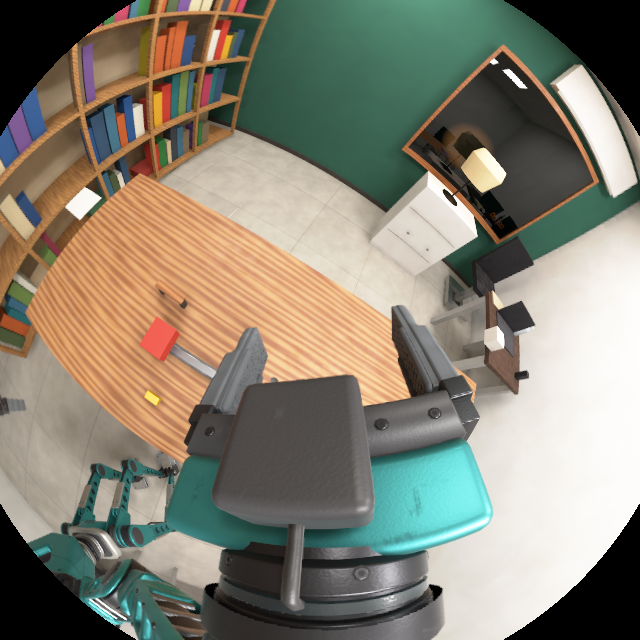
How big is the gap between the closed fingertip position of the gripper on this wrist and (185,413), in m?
0.592

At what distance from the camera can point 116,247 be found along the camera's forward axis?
0.535 meters

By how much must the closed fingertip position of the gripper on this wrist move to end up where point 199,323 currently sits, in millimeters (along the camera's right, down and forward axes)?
(-371, 1, 451)

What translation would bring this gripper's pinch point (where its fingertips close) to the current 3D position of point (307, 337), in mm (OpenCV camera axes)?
(-45, 49, 576)

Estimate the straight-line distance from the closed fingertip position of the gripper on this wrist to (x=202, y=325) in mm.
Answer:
580

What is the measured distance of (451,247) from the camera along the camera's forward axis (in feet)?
5.397

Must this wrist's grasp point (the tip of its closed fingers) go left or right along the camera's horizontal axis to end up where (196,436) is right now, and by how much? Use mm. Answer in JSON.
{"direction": "left", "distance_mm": 50}

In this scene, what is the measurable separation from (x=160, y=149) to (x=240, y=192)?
3.016 ft

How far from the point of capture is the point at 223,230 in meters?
0.721

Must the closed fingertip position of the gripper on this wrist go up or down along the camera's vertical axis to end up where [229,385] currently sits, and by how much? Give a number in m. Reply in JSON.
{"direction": "down", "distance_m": 0.025}

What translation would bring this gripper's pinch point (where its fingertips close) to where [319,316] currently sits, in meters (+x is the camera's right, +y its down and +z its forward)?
(-0.006, -0.022, 0.615)

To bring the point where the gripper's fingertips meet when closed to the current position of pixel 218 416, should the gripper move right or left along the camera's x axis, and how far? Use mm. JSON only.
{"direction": "left", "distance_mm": 43}

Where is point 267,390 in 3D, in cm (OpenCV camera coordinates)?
(-1.4, 1.8, 5.4)

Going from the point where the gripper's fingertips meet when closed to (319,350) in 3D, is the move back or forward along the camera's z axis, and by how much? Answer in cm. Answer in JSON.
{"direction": "forward", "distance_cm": 58.0}

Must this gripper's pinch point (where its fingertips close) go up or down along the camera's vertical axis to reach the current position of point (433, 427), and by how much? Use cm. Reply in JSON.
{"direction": "down", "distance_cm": 2.3}

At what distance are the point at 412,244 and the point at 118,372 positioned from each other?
216.6 centimetres

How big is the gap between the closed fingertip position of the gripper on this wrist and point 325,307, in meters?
0.637

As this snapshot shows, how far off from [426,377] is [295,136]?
2737mm

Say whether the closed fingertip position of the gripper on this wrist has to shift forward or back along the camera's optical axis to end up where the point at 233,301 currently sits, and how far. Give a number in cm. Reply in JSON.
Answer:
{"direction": "forward", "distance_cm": 51.2}

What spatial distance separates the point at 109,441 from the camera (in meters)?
0.794
